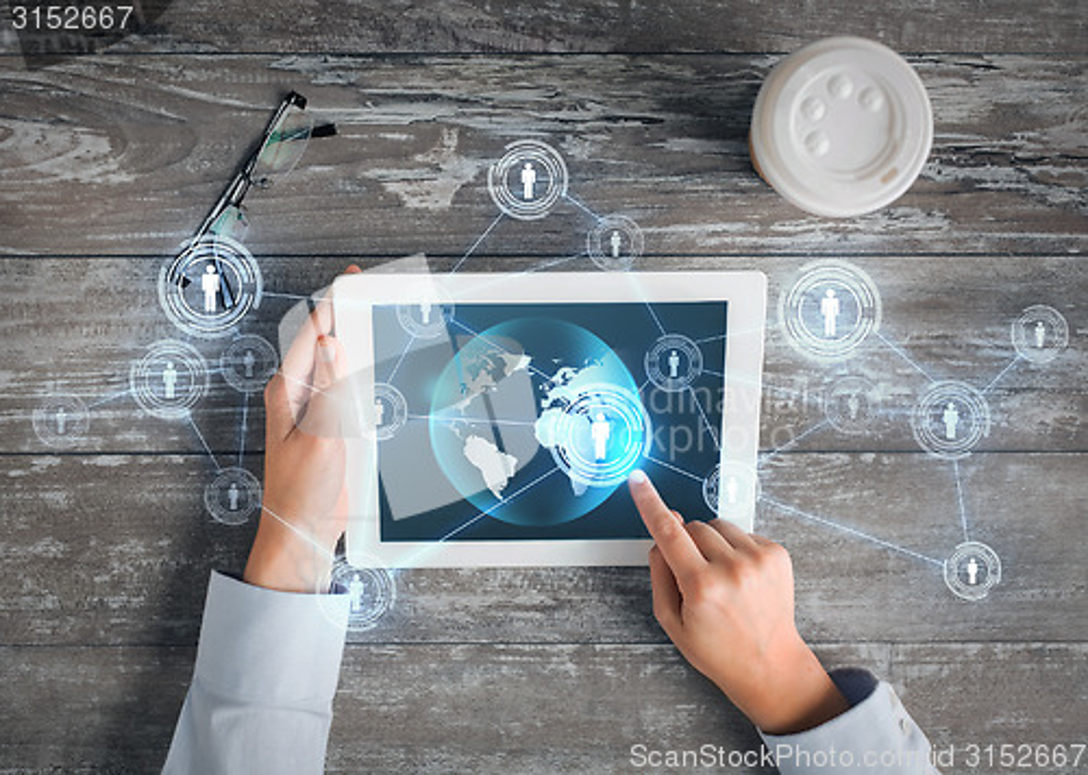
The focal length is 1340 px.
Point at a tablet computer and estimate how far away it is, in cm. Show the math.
Position in the image: (547, 412)
Endpoints: (347, 443), (760, 377)
Size in pixels = sqrt((760 - 347)^2 + (443 - 377)^2) = 418 px
True size: about 23.6 cm
Distance from the camera = focal length * true size / size in pixels = 1340 * 23.6 / 418 = 75.7 cm
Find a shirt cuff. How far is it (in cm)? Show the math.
Position in the image: (270, 643)
Endpoints: (201, 634), (342, 654)
Size in pixels = sqrt((342 - 201)^2 + (654 - 634)^2) = 142 px
True size: about 7.9 cm
Distance from the camera = focal length * true size / size in pixels = 1340 * 7.9 / 142 = 74.5 cm
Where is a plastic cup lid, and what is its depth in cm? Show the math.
Position in the image: (841, 127)
Endpoints: (764, 177), (917, 77)
Size in pixels = sqrt((917 - 764)^2 + (177 - 77)^2) = 183 px
True size: about 9.6 cm
Distance from the camera = focal length * true size / size in pixels = 1340 * 9.6 / 183 = 70.3 cm
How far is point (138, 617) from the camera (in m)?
0.78
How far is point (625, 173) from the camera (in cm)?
75.2
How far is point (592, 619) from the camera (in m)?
0.78
